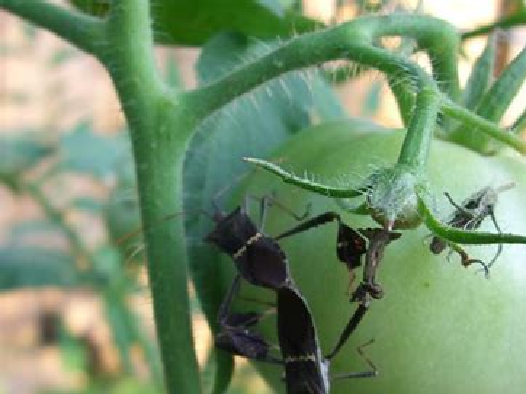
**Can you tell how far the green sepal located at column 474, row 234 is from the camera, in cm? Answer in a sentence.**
The green sepal located at column 474, row 234 is at a depth of 14.8 centimetres.

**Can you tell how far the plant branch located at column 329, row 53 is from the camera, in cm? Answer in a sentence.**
The plant branch located at column 329, row 53 is at a depth of 17.4 centimetres.

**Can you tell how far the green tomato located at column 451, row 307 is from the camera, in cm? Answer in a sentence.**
The green tomato located at column 451, row 307 is at a depth of 17.6 centimetres.

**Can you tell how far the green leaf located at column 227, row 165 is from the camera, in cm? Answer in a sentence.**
The green leaf located at column 227, row 165 is at a depth of 21.3 centimetres.

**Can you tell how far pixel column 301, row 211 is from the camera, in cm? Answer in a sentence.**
Pixel column 301, row 211 is at a depth of 18.2 centimetres.

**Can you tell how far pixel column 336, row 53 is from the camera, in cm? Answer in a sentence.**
Pixel column 336, row 53 is at a depth of 17.4 centimetres.

